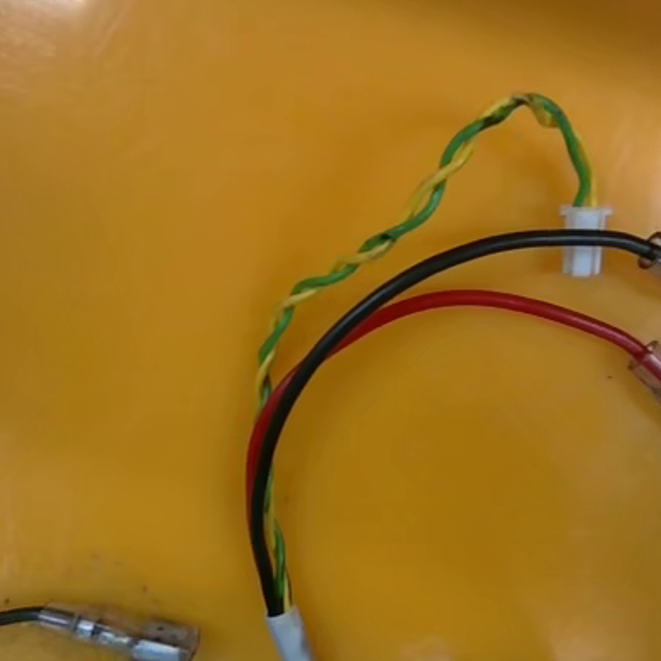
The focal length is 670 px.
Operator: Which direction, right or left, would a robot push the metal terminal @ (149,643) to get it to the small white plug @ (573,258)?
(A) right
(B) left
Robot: A
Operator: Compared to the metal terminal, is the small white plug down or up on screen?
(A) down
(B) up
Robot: B
